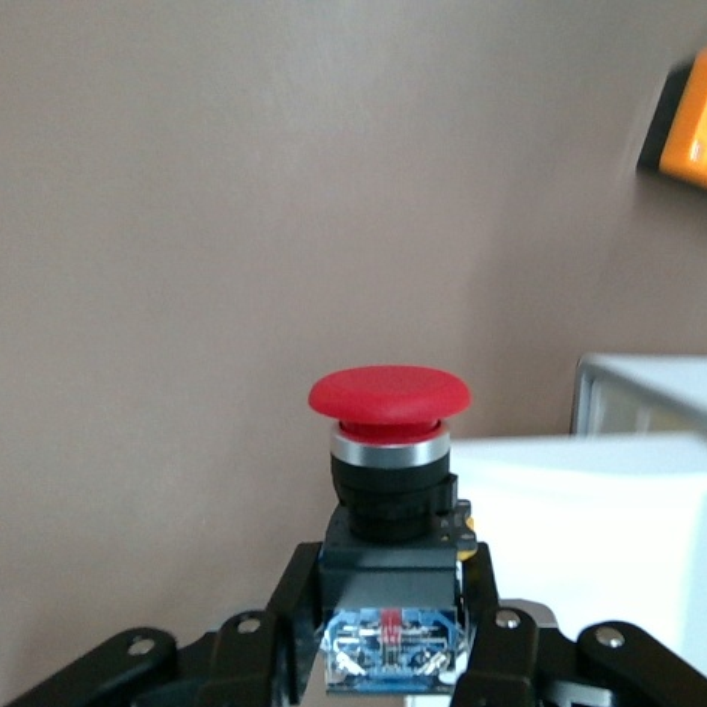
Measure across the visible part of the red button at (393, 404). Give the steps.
Real span ≈ 3.8 cm
Opposite edges: (310, 404), (468, 404)
Apparent span = 468 − 310 = 158 px
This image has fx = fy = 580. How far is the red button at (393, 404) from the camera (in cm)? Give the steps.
Distance from the camera = focal length × real span ÷ apparent span = 580 × 3.8 ÷ 158 = 13.9 cm
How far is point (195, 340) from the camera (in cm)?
38.8
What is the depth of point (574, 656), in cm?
11.0
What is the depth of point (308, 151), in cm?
37.2
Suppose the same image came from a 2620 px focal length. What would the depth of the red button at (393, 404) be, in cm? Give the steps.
Distance from the camera = focal length × real span ÷ apparent span = 2620 × 3.8 ÷ 158 = 63.0 cm
